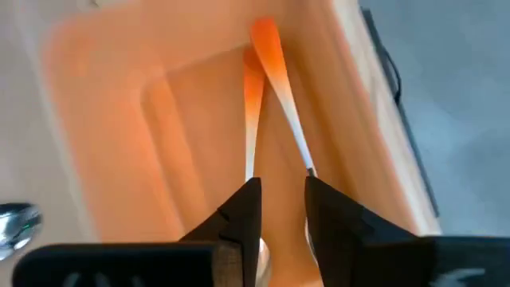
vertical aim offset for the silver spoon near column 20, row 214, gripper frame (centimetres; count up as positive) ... -5
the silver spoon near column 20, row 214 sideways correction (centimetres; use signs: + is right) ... -17
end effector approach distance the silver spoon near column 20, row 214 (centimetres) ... 5
